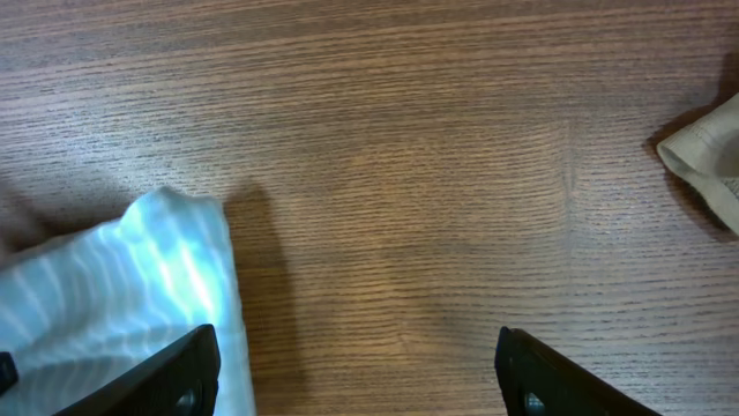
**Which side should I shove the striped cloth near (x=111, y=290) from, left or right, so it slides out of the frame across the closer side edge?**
right

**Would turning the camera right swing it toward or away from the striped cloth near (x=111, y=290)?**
away from

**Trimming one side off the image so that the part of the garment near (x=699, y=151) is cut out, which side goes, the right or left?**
right

